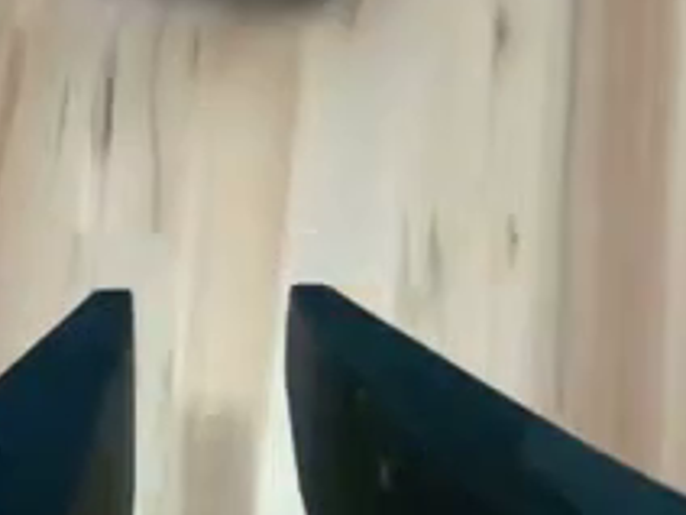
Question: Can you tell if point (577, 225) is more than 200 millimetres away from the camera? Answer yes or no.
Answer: yes

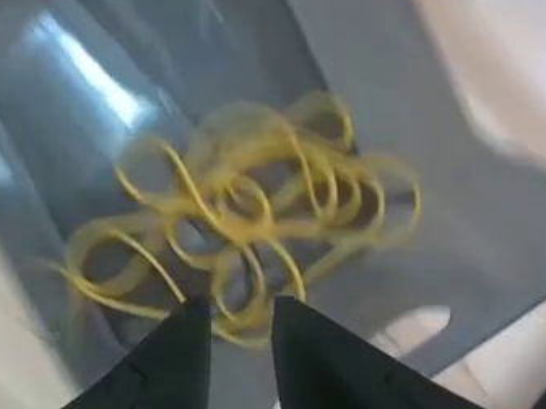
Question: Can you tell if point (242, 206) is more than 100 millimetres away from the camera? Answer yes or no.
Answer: yes

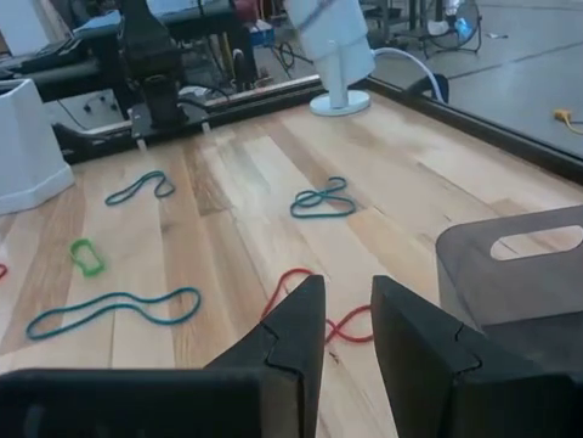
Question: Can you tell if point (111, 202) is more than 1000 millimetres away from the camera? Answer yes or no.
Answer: no

